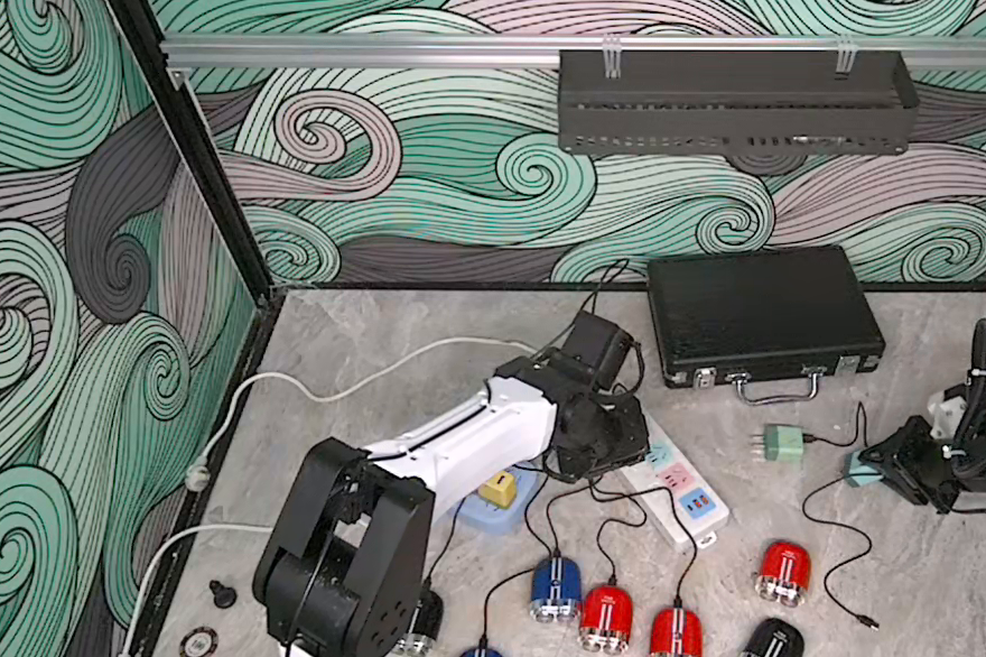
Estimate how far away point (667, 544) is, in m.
0.954
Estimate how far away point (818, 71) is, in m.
0.972
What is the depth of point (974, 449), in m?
0.775
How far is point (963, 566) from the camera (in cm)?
94.7
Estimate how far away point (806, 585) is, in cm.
91.6
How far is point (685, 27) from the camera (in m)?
0.962
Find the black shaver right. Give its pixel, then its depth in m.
(774, 650), 0.853 m
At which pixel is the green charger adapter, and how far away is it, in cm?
(777, 442), 103.1 cm
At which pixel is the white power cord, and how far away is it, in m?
(195, 477), 1.051 m
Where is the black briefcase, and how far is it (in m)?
(766, 345), 1.071 m
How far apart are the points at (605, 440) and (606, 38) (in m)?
0.479
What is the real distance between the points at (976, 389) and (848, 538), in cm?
24.6
